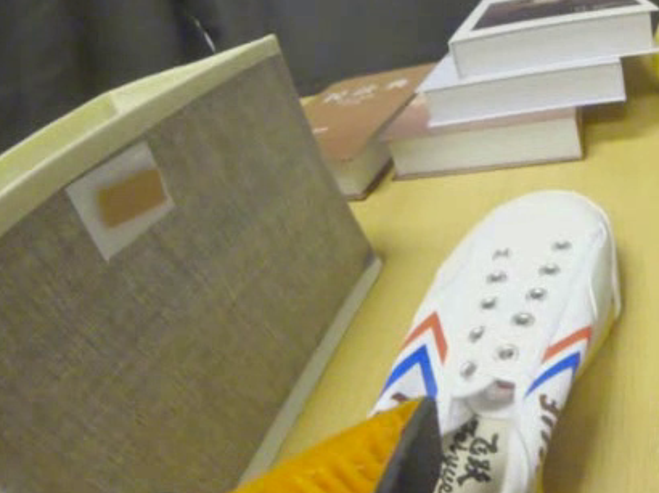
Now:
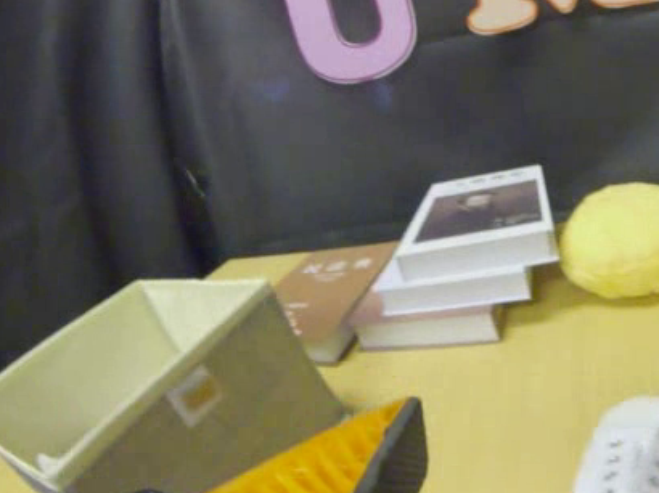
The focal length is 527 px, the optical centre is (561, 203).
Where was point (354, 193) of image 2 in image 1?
[389, 32]
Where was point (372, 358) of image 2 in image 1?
[411, 187]
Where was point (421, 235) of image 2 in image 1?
[480, 24]
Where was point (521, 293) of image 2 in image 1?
[614, 92]
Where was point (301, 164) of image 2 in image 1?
[326, 8]
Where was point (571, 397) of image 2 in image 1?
out of view
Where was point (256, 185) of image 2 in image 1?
[274, 37]
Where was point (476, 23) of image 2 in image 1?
out of view
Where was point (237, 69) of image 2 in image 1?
out of view
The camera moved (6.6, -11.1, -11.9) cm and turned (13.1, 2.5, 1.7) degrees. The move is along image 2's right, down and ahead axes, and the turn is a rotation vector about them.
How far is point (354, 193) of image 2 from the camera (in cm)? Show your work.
In image 1: (389, 32)
Lens distortion: too large to triangulate
Estimated depth ≈ 106.5 cm
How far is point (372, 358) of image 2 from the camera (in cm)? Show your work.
In image 1: (411, 187)
Lens distortion: too large to triangulate
Estimated depth ≈ 54.0 cm
